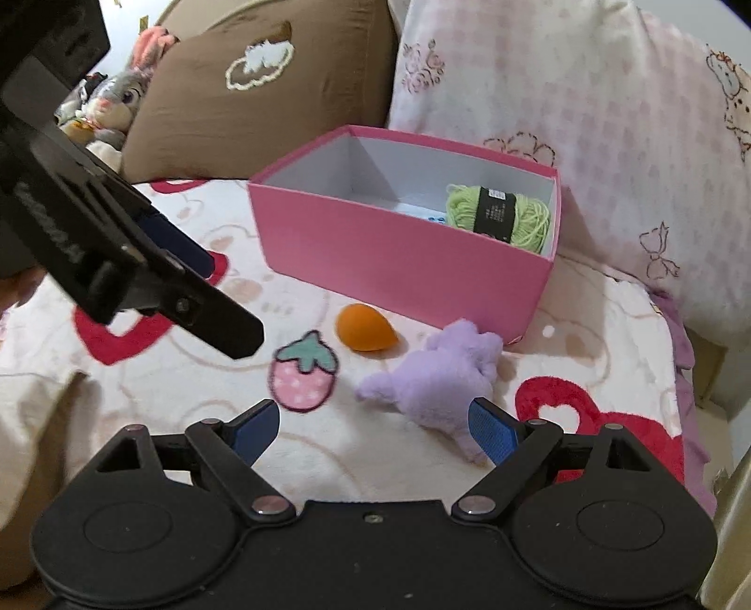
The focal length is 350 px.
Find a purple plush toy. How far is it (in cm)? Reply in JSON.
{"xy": [436, 382], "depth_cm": 23.8}
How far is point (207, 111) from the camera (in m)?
0.48
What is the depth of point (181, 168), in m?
0.55
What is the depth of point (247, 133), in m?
0.47
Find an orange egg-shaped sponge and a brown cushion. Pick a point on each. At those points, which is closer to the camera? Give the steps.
Orange egg-shaped sponge: pixel (364, 329), depth ≈ 28.6 cm
Brown cushion: pixel (194, 128), depth ≈ 50.1 cm
Comparison: 28.6 < 50.1
Closer: orange egg-shaped sponge
